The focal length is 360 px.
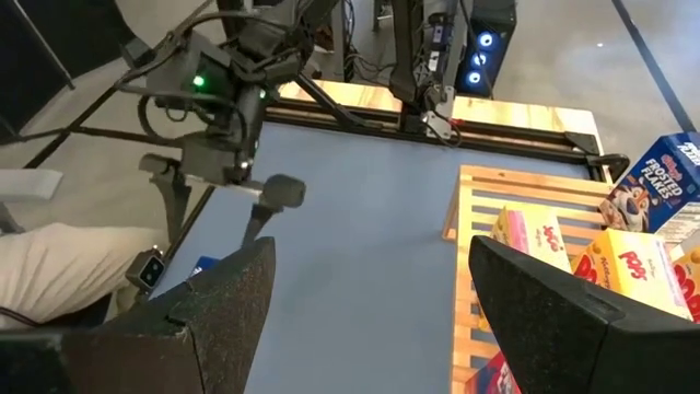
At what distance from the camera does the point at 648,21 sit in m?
2.80

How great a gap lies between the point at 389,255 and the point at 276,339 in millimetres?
227

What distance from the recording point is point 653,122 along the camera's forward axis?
6.800ft

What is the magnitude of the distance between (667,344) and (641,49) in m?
3.44

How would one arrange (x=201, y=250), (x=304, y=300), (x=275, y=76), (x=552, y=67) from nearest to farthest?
(x=275, y=76), (x=304, y=300), (x=201, y=250), (x=552, y=67)

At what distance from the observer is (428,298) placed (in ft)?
1.84

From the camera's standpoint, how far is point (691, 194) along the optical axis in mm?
325

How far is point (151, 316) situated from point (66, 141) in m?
2.67

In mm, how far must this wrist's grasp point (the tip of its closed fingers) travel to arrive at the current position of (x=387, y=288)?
488

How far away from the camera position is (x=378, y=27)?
105.34 inches

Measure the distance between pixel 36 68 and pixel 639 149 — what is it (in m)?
3.64

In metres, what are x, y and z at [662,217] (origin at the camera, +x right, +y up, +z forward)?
(0.319, -0.023, 0.356)

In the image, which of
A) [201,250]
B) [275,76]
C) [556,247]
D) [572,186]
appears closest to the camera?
[556,247]

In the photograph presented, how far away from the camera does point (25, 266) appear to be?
0.56 metres

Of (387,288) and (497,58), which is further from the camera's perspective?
(497,58)

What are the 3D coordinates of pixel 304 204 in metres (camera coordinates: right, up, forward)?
(-0.082, -0.019, 0.688)

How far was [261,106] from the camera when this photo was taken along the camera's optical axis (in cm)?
41.1

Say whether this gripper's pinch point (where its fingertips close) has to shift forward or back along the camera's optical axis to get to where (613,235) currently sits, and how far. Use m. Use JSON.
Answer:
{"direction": "forward", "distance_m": 0.176}

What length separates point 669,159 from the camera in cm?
35.1

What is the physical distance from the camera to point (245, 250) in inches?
3.76

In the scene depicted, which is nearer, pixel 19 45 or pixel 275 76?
pixel 275 76

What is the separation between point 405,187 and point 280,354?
0.38 m

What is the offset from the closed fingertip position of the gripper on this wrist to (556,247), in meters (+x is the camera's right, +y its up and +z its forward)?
(0.155, -0.024, 0.171)

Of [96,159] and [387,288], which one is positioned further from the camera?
[96,159]

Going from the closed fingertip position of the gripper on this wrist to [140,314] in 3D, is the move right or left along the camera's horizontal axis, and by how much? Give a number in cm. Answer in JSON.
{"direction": "left", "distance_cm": 4.7}

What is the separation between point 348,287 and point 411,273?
10.8 centimetres

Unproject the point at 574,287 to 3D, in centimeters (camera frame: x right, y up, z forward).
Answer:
(4.6, -1.9, 7.1)
